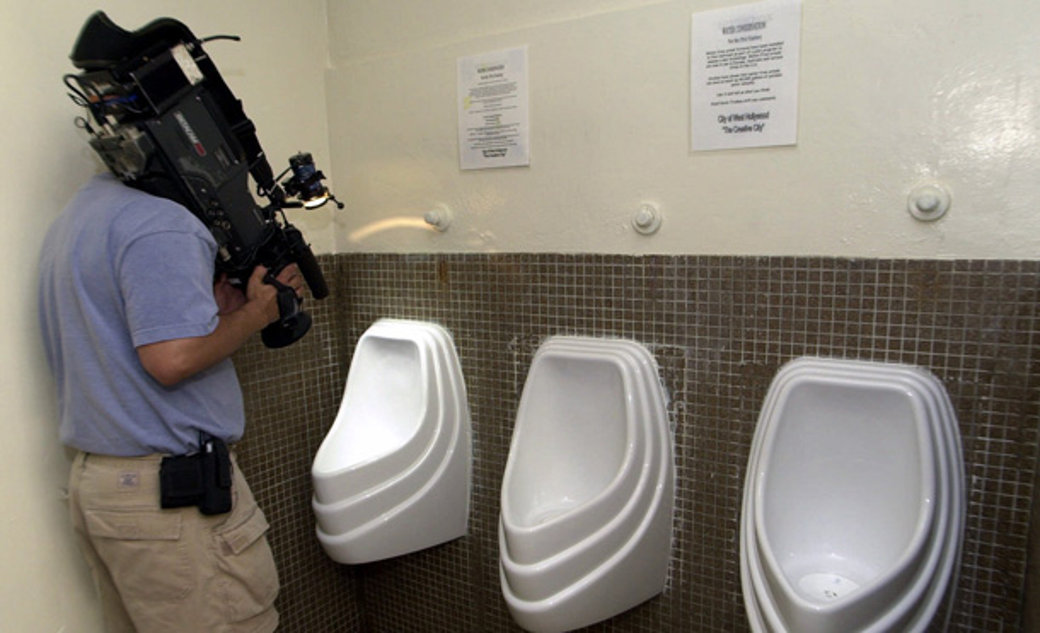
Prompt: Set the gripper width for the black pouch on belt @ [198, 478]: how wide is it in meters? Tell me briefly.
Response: The black pouch on belt @ [198, 478]: about 0.14 m.

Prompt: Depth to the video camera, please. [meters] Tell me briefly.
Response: It's 1.44 m away.

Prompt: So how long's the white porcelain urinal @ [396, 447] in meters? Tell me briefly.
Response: Approximately 0.55 m.

